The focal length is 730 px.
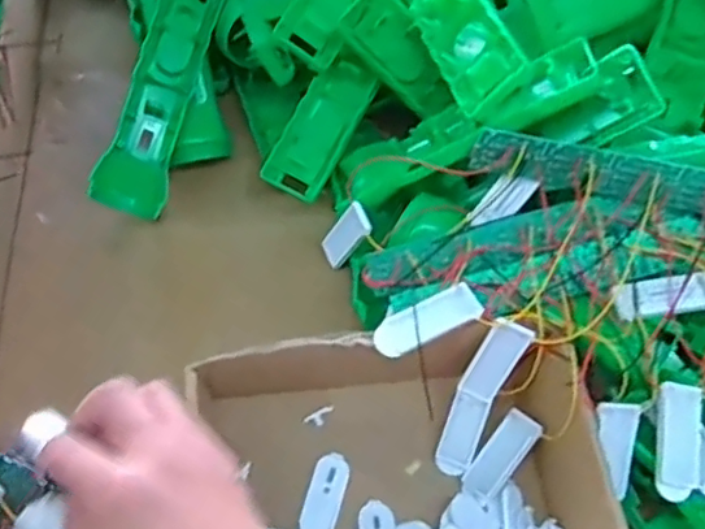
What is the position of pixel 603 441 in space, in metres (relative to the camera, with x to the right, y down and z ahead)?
(0.126, 0.092, 0.396)

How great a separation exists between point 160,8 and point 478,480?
14.39 inches

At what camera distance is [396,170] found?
0.465 meters

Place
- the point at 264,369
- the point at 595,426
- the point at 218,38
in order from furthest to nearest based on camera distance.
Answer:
the point at 218,38 > the point at 264,369 > the point at 595,426

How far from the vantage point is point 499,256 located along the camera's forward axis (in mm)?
423

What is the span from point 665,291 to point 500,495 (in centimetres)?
14.1

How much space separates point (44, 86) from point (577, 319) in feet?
1.398

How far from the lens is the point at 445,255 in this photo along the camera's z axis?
0.424 m

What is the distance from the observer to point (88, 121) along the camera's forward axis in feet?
1.802

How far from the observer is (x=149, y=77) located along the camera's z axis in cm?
48.6

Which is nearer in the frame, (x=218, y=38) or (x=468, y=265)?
(x=468, y=265)

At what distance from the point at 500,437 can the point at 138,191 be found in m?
0.279

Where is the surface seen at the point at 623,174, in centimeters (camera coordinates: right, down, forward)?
(14.2, -4.7, 41.6)

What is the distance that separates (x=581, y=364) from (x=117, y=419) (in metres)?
0.235

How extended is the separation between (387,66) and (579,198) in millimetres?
146

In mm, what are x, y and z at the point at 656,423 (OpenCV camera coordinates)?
(153, 82, 399)

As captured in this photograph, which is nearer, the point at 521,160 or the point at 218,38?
the point at 521,160

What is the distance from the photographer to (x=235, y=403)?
1.423ft

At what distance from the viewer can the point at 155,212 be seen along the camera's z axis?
0.490m

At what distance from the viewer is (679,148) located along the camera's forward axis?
16.49 inches

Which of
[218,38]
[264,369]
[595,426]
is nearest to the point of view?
[595,426]

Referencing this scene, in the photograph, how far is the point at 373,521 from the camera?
1.350 ft
